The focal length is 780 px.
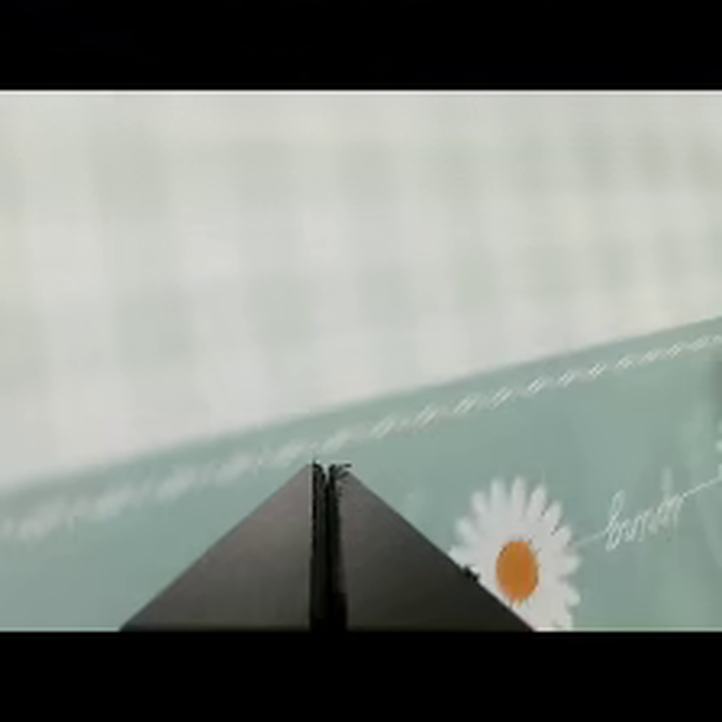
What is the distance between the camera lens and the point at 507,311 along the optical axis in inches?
21.61

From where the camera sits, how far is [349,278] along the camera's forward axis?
479 mm

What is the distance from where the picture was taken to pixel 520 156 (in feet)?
1.904

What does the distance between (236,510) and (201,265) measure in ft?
0.444

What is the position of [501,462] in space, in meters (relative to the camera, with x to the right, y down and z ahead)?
(0.112, 0.061, 0.527)

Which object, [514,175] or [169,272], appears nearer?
[169,272]

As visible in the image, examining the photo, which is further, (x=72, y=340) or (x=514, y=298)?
(x=514, y=298)

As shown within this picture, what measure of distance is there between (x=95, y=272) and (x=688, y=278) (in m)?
0.513

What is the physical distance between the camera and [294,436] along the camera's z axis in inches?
17.51

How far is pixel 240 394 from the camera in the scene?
0.429 m

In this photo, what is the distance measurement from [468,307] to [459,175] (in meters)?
0.095

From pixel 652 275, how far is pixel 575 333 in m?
0.116

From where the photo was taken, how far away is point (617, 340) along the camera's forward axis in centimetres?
61.0

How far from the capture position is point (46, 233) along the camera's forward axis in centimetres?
38.2

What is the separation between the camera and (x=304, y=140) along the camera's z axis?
1.561 feet

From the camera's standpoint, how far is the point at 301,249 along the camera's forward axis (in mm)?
462

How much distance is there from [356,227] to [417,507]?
0.591 feet

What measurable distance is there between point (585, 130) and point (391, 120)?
0.200 meters

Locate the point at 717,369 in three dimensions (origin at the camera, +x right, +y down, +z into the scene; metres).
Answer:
(0.332, -0.004, 0.676)

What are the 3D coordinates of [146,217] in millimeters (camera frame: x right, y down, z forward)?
(-101, -83, 411)

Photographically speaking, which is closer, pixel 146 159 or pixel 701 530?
pixel 146 159
